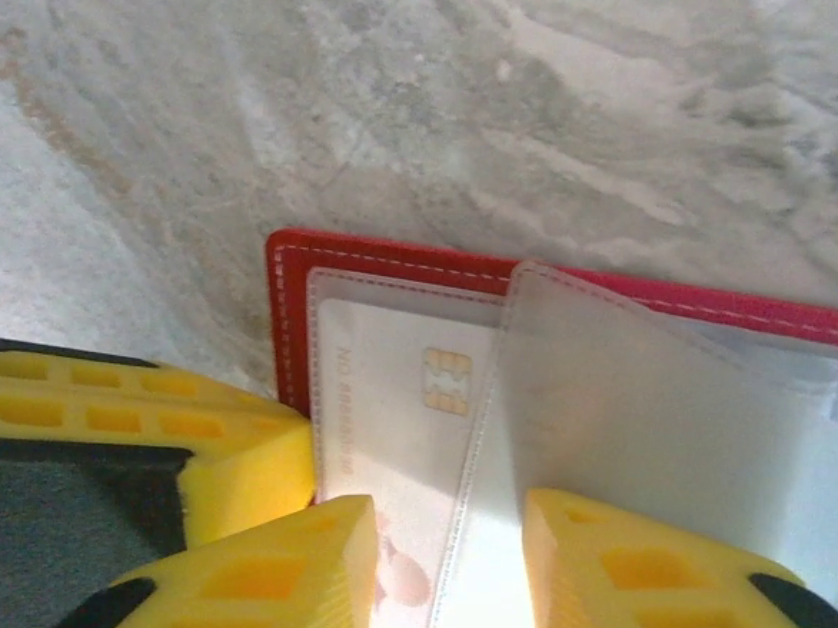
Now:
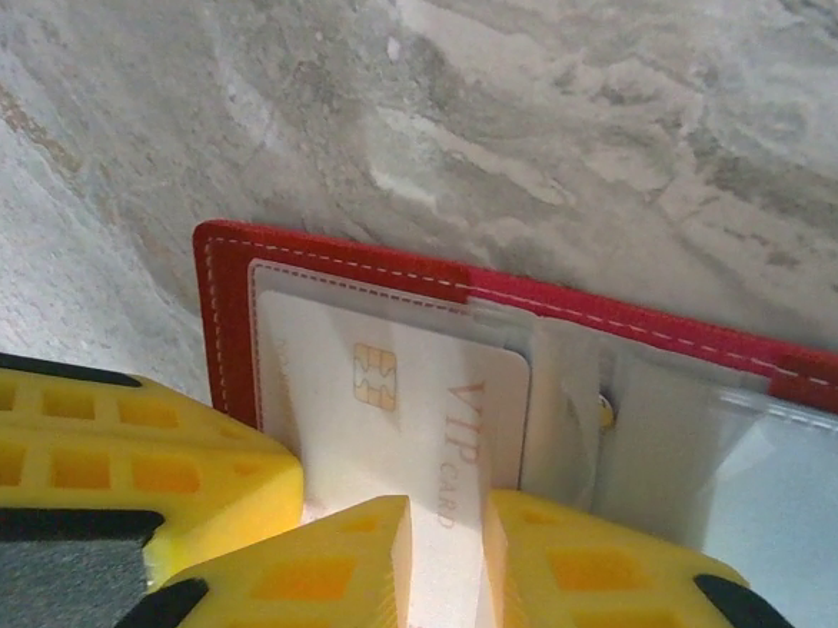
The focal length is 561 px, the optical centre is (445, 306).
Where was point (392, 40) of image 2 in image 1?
[503, 63]
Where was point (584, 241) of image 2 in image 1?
[705, 260]
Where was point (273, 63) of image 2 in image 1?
[366, 84]
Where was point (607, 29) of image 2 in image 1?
[741, 54]
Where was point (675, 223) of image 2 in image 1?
[806, 243]
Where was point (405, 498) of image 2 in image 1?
moved
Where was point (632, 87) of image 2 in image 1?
[765, 111]
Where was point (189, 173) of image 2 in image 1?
[259, 194]
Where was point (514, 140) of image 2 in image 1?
[633, 162]
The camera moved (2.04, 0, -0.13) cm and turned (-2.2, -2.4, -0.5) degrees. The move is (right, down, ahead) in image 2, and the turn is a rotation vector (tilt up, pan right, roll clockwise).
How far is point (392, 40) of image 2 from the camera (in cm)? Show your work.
Same point in image 1: (503, 63)
Lens distortion: small
With the camera's turn undone = (503, 63) rotated by (2.2, 2.4, 0.5) degrees = (530, 36)
Shift in x = 530 - 392 = 138 px
Pixels from centre = 530 - 445 = 85 px
Depth = (focal length * move right - pixels from centre * move ahead) / shift = (561 * 2.04 - 85 * (-0.13)) / 138 = (1144.44 - (-11.05)) / 138 = 1155.49 / 138 = 8.4 cm
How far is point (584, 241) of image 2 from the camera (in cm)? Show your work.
Same point in image 1: (705, 260)
Lens distortion: small
With the camera's turn undone = (705, 260) rotated by (2.2, 2.4, 0.5) degrees = (736, 239)
Shift in x = 736 - 584 = 152 px
Pixels from centre = 736 - 445 = 291 px
Depth = (focal length * move right - pixels from centre * move ahead) / shift = (561 * 2.04 - 291 * (-0.13)) / 152 = (1144.44 - (-37.83)) / 152 = 1182.27 / 152 = 7.8 cm
